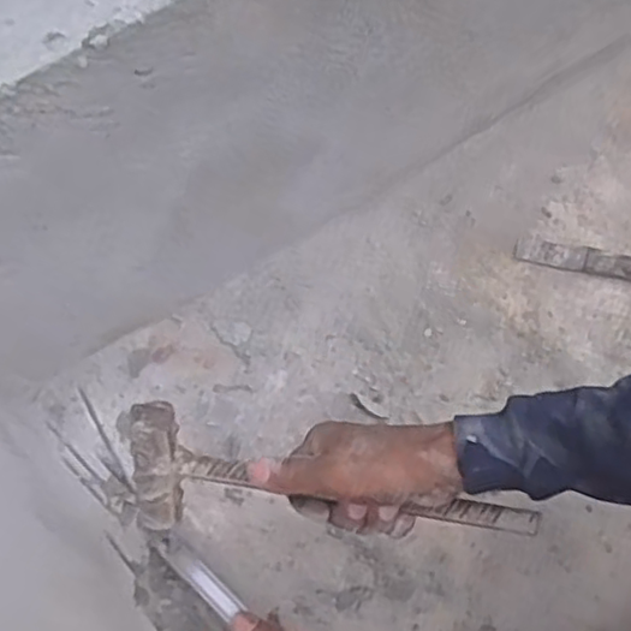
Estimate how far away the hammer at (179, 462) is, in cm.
53.2
